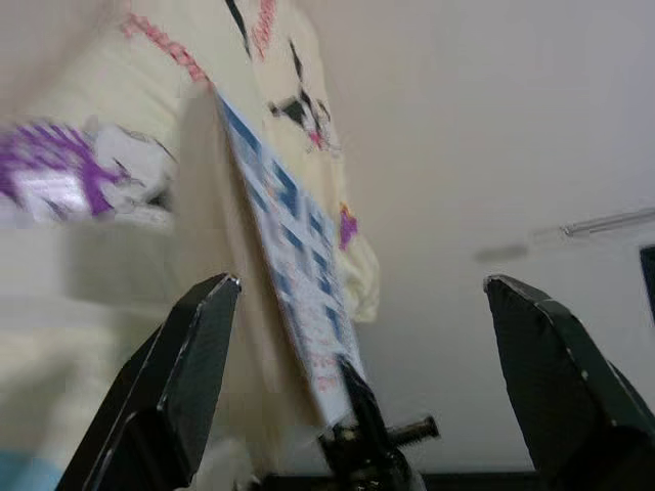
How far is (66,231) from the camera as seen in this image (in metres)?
0.24

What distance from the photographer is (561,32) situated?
84.0 centimetres

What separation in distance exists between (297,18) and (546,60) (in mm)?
510

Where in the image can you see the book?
[291, 266]

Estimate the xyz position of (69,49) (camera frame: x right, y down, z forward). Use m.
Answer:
(-0.188, -0.137, 0.297)

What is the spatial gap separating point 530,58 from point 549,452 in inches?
37.56

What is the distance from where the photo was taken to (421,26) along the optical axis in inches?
35.23

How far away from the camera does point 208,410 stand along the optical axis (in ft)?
0.28

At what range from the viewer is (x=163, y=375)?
0.236ft

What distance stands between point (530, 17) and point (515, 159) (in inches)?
11.16

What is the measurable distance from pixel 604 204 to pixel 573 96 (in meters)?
0.23

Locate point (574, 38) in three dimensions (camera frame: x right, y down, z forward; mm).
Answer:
(486, -408, 836)

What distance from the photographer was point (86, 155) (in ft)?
0.91

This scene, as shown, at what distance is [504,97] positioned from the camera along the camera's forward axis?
875 millimetres

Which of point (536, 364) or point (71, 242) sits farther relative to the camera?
point (71, 242)

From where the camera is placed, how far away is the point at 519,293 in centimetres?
9.6

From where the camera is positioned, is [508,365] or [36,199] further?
[36,199]
